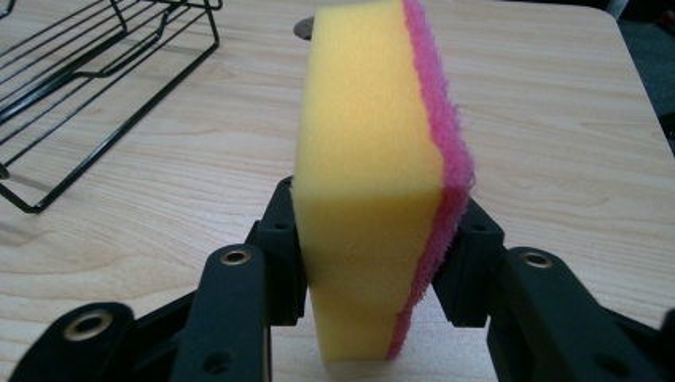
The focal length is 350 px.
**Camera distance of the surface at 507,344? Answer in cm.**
It's about 6.8 centimetres away.

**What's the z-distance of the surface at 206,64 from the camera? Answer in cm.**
28.8 centimetres, roughly.

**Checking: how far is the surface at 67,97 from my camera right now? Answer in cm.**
Around 26.6 centimetres.

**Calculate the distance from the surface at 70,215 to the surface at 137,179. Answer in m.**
0.039 metres or so.

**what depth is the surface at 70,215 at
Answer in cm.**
Around 19.4 centimetres.

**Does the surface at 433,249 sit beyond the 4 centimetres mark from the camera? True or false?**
true

